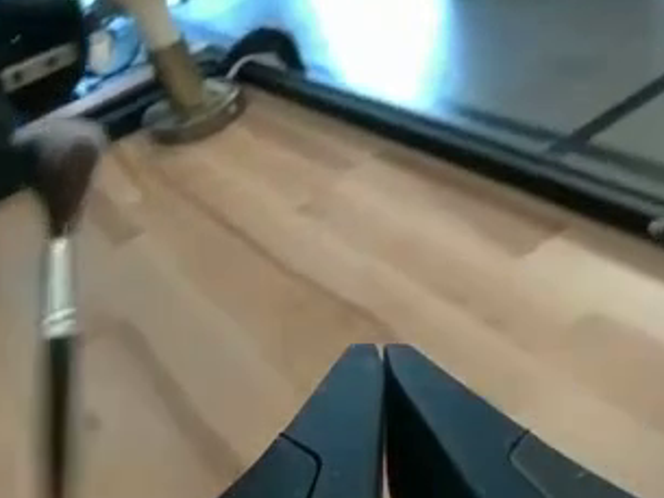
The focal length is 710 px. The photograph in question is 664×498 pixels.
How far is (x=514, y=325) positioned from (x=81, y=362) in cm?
24.8

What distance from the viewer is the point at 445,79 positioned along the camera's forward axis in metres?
2.704

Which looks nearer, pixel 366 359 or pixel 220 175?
pixel 366 359

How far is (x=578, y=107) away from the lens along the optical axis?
225.0 centimetres

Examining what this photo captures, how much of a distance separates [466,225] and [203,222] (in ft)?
0.645

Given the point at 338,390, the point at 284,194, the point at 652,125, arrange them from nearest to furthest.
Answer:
1. the point at 338,390
2. the point at 284,194
3. the point at 652,125

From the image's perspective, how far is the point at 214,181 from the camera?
56.2cm

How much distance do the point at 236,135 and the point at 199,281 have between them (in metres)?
0.212

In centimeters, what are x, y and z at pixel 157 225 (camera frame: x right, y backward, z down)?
(-13.0, -53.0, -1.8)

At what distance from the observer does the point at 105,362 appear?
408 mm

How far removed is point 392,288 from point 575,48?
8.134ft

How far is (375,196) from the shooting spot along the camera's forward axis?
1.558 ft

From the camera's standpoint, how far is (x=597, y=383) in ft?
0.984

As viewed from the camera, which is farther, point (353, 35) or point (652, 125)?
point (353, 35)

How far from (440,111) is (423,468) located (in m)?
2.493

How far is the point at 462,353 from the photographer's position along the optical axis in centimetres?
33.6

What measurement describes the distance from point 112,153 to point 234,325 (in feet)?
1.113

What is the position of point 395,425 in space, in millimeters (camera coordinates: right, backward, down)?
(8, -91, 23)

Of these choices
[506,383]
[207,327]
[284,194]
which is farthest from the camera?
[284,194]

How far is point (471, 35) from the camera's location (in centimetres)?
296.8

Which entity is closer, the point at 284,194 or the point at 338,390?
the point at 338,390

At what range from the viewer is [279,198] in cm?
50.8

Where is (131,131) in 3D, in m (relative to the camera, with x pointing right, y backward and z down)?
(-0.200, -0.707, -0.117)
